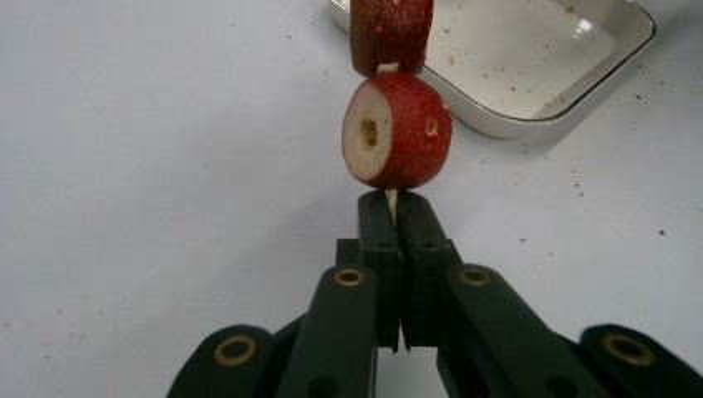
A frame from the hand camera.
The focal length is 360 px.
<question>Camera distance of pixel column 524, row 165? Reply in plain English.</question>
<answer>Pixel column 524, row 165 is at a depth of 160 millimeters.</answer>
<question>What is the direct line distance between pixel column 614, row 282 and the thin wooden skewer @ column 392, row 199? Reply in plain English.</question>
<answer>The distance from pixel column 614, row 282 to the thin wooden skewer @ column 392, row 199 is 102 millimeters.</answer>
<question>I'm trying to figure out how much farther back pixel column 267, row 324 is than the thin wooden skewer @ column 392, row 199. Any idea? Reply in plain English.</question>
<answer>The depth gap between the thin wooden skewer @ column 392, row 199 and the farther pixel column 267, row 324 is 24 millimeters.</answer>
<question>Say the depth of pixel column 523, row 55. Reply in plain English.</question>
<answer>The z-distance from the camera to pixel column 523, row 55 is 199 millimeters.</answer>
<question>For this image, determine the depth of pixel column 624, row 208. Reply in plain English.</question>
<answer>The depth of pixel column 624, row 208 is 152 millimeters.</answer>
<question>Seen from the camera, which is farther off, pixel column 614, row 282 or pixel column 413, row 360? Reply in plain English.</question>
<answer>Depth comparison of pixel column 614, row 282 and pixel column 413, row 360: the farther is pixel column 614, row 282.</answer>
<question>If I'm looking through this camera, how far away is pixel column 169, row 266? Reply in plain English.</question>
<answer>The estimated depth of pixel column 169, row 266 from the camera is 123 millimeters.</answer>
